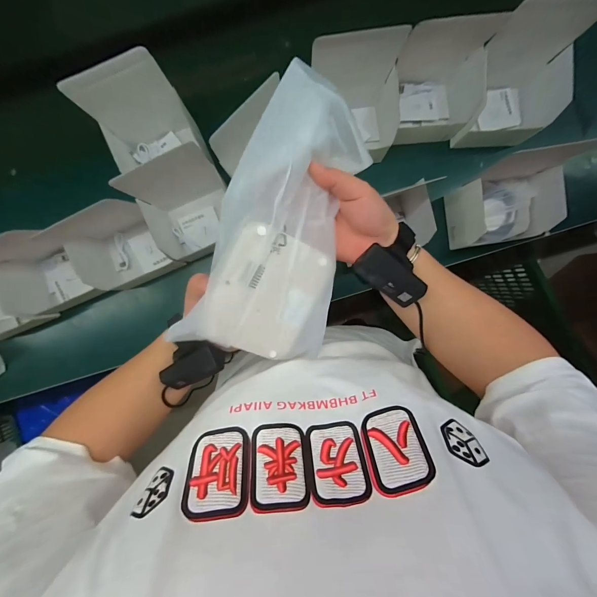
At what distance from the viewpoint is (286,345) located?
310 millimetres

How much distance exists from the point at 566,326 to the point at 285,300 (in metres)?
1.07

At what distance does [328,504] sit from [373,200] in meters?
0.26

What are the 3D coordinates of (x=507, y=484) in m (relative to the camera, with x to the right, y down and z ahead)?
(0.131, 0.116, 0.179)

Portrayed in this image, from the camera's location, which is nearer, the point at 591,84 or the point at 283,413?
the point at 283,413

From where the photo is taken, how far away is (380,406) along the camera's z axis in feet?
0.74

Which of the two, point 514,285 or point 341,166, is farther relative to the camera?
point 514,285

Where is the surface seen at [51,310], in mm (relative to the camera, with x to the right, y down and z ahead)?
(-493, 24, 572)

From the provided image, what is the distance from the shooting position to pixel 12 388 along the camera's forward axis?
641 millimetres

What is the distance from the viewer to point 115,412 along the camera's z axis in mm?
308

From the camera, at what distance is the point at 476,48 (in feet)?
1.60

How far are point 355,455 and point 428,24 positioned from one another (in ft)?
1.87

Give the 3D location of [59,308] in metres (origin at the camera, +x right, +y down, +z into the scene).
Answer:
(-0.485, 0.020, 0.580)

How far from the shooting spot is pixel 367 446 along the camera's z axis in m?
0.21

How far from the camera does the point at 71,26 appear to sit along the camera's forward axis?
0.69 m

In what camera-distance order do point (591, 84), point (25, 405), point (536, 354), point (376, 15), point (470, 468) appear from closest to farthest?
point (470, 468)
point (536, 354)
point (376, 15)
point (591, 84)
point (25, 405)

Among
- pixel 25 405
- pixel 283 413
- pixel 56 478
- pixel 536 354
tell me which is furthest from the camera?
pixel 25 405

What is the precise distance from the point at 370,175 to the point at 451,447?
0.58 m

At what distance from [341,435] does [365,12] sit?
773mm

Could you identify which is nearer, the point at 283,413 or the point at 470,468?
the point at 470,468

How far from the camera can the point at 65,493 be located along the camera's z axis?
244 millimetres

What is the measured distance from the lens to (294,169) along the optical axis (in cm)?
25.9

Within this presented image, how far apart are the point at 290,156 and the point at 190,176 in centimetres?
32.1
